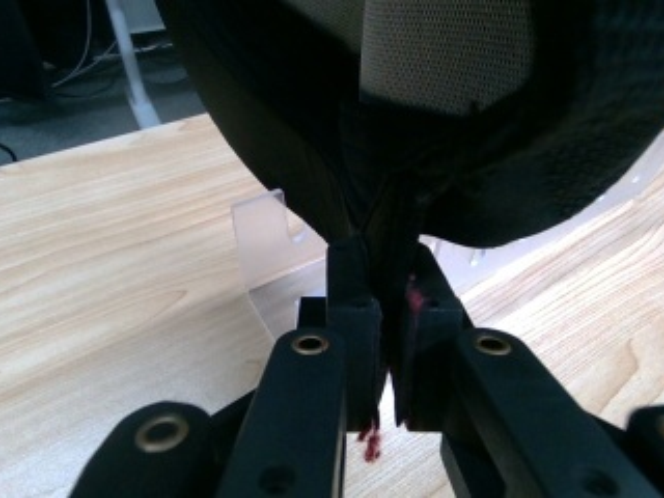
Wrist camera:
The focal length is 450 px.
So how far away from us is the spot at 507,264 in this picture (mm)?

~287 millimeters.

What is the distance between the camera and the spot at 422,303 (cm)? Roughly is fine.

~8 centimeters.

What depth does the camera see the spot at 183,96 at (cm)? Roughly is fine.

~164 centimeters.

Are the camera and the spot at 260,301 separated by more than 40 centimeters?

No.

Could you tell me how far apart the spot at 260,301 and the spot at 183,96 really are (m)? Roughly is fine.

~1.59 meters.

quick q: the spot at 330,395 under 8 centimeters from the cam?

Yes.

